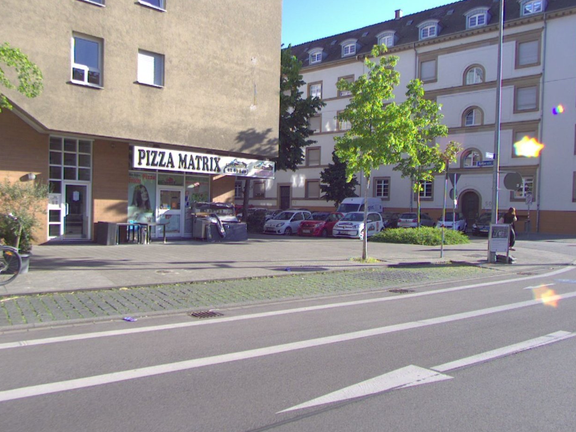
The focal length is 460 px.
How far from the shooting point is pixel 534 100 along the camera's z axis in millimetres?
35400

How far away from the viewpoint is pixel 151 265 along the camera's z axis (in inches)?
456

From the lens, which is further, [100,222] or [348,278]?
[100,222]

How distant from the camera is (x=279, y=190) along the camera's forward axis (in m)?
49.4

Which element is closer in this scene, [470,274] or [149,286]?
[149,286]

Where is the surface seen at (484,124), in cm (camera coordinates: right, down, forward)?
(1493, -672, 3713)

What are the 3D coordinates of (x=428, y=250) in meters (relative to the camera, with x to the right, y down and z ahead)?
(5.17, 1.22, 17.69)

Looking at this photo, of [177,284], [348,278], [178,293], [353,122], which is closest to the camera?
[178,293]

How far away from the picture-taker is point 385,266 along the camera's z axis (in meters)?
13.8

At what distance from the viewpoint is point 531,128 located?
35483mm

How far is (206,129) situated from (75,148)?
513 centimetres

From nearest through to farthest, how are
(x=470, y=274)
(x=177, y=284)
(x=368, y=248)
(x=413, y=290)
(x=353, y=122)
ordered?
1. (x=177, y=284)
2. (x=413, y=290)
3. (x=470, y=274)
4. (x=353, y=122)
5. (x=368, y=248)

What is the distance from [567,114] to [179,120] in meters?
28.7

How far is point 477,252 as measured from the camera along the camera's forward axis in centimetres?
1788

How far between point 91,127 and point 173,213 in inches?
209

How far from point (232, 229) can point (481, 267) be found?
988cm

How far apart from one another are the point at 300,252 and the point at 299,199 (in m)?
32.3

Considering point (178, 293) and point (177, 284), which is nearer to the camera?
point (178, 293)

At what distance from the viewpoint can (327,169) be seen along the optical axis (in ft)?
133

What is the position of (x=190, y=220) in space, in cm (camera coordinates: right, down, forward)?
(-428, 18, 1989)

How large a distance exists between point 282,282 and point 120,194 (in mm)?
9650

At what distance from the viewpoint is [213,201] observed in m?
20.0

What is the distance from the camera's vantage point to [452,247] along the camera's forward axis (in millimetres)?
19215
